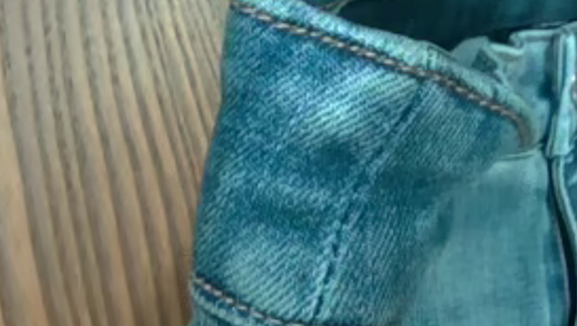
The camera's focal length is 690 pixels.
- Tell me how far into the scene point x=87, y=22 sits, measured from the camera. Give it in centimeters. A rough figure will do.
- 22 cm.
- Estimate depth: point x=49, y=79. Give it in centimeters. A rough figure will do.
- Estimated at 22 cm.
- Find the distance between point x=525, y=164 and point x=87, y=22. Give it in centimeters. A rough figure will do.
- 15 cm
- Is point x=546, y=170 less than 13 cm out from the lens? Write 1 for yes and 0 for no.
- 0
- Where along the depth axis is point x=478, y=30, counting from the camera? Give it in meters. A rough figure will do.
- Roughly 0.23 m from the viewpoint.
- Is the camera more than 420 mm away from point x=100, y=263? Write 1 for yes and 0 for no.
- 0
